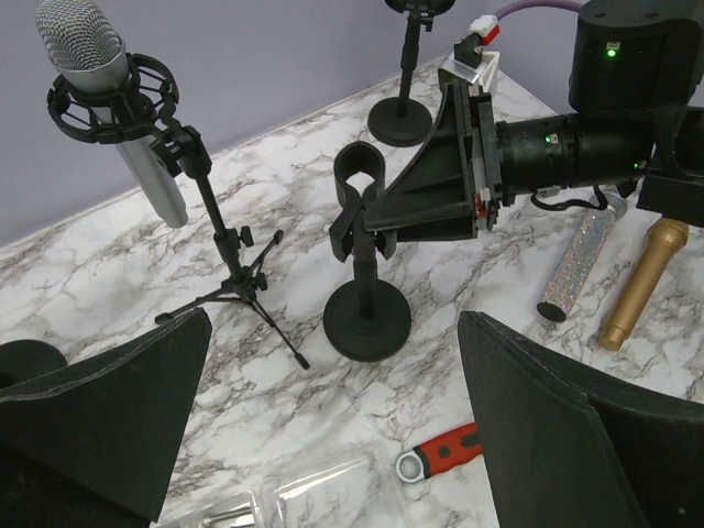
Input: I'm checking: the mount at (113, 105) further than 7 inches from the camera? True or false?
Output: True
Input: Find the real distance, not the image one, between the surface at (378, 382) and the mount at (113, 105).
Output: Approx. 15.0 inches
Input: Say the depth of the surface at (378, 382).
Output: Approx. 20.1 inches
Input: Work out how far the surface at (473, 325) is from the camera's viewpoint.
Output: Approx. 5.2 inches
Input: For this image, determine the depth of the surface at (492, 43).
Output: Approx. 33.8 inches
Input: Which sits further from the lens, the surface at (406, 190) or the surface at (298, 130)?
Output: The surface at (298, 130)
